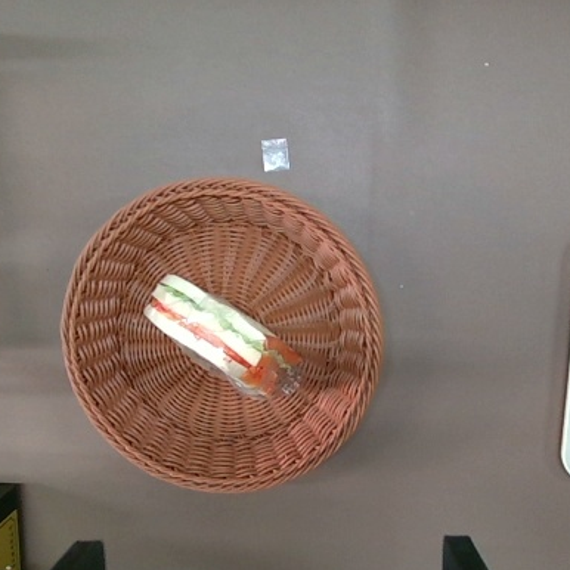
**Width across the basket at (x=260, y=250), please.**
Approximately 29.2 cm.

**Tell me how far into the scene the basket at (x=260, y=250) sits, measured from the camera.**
Approximately 55.3 cm.

